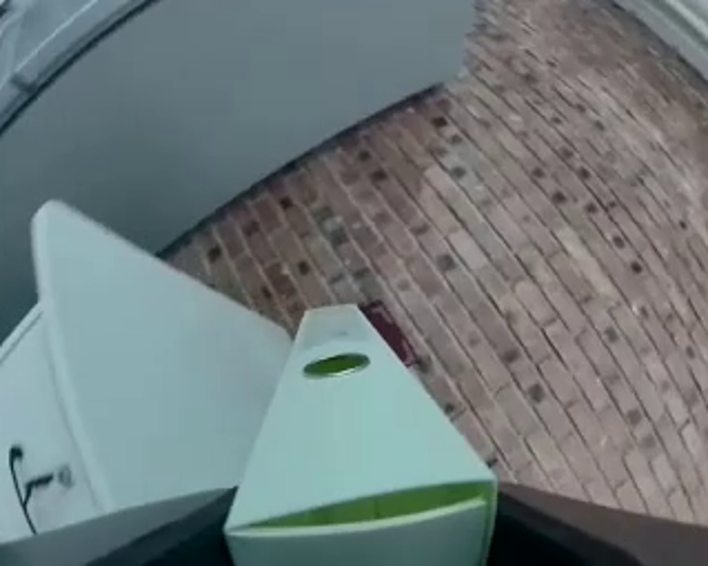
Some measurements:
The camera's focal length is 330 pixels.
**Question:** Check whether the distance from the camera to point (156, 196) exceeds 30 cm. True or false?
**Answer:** True

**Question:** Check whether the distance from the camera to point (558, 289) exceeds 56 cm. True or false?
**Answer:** True

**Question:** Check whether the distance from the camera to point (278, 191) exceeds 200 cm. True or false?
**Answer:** False

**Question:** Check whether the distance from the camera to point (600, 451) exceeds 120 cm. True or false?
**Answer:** False

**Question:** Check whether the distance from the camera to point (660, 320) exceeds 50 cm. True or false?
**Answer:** True

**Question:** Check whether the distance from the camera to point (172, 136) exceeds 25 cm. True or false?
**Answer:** True

